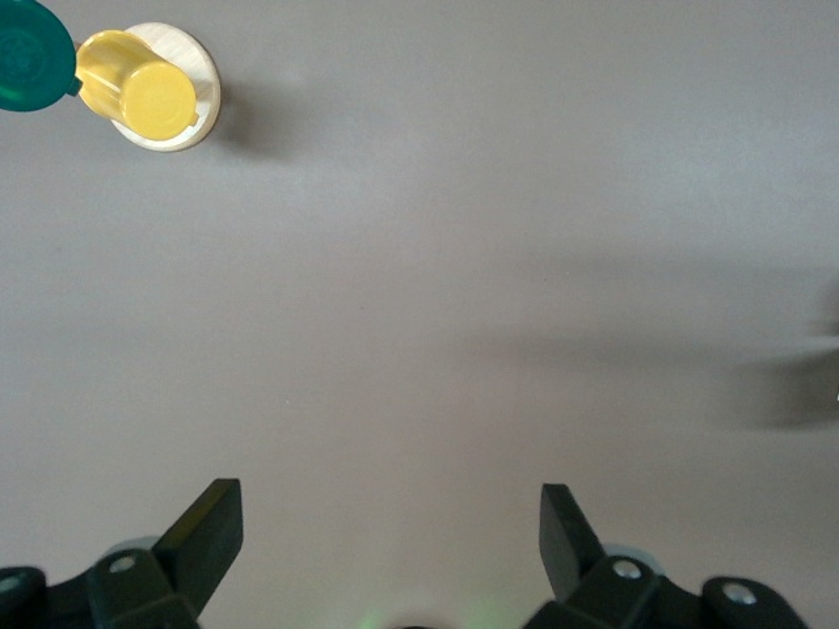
[INFO] L/R offset from the gripper to the green cap (m): left: 0.21
[INFO] the green cap forward offset from the fingertips along the approach axis (m): 0.14
[INFO] Own-frame vertical fingertip shift toward the green cap: up
